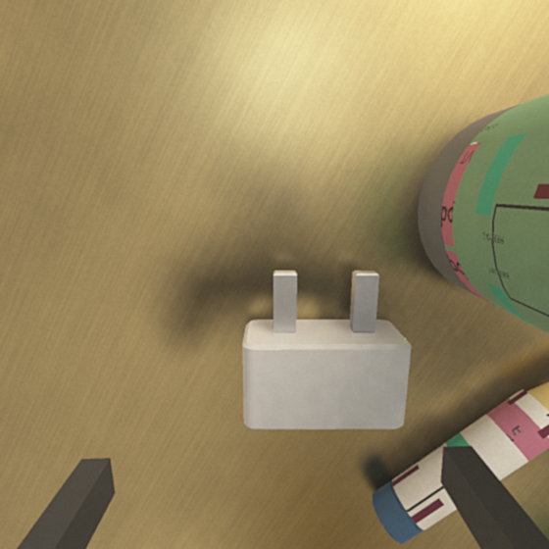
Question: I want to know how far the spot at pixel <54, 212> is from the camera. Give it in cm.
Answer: It's 10.4 centimetres away.

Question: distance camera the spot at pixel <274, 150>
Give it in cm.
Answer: About 10.0 centimetres.

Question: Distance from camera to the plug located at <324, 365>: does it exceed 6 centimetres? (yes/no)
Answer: yes

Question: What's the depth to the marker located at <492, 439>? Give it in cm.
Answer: Its depth is about 10.8 centimetres.

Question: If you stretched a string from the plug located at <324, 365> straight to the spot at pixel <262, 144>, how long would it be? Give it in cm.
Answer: That's roughly 6.2 centimetres.

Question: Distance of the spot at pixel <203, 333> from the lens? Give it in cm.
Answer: About 11.3 centimetres.

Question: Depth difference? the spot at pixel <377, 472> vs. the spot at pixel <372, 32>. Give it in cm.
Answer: Something like 3.1 centimetres.

